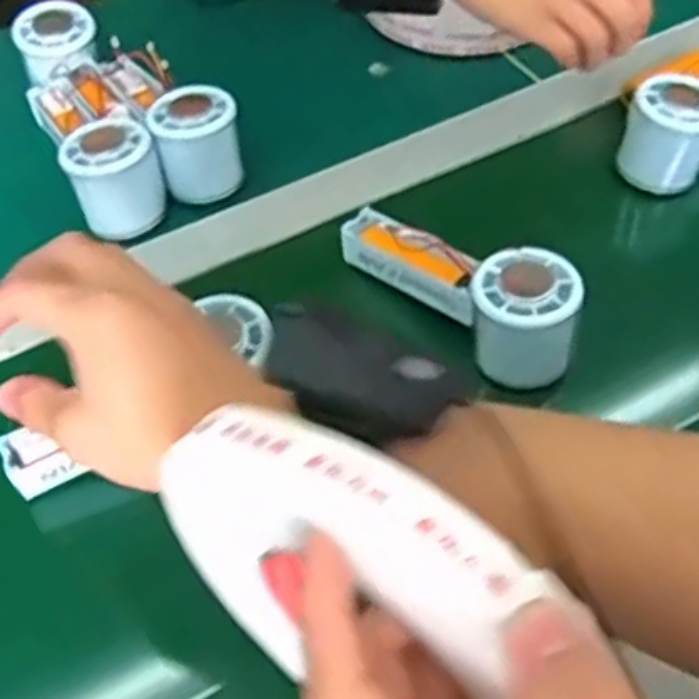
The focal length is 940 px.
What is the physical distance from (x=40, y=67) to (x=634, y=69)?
430mm

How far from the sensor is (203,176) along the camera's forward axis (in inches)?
23.99

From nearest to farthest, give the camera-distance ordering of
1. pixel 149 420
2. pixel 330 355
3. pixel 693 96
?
1. pixel 330 355
2. pixel 149 420
3. pixel 693 96

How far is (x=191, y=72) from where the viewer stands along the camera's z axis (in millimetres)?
687

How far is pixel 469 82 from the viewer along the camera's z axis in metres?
0.717

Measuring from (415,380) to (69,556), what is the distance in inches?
14.19

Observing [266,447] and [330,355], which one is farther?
[330,355]

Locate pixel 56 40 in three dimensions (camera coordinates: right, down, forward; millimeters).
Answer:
(-208, -219, 653)

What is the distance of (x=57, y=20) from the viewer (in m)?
0.677

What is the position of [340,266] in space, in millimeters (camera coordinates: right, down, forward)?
(-6, -52, 587)

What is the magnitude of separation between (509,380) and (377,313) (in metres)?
0.104

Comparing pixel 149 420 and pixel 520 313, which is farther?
pixel 520 313

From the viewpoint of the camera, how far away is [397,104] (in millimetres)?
717

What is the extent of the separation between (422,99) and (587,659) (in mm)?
573

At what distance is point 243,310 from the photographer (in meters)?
0.498

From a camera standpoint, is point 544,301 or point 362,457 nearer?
point 362,457

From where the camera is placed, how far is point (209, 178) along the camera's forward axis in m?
0.612

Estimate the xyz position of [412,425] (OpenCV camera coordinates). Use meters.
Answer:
(0.021, 0.026, 0.323)

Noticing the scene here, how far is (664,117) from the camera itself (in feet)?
1.933

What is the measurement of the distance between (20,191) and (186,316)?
0.489 meters

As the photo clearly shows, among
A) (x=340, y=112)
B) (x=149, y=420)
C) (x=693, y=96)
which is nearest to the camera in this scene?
(x=149, y=420)

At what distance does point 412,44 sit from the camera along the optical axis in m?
0.715

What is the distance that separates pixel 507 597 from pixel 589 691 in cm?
2.8
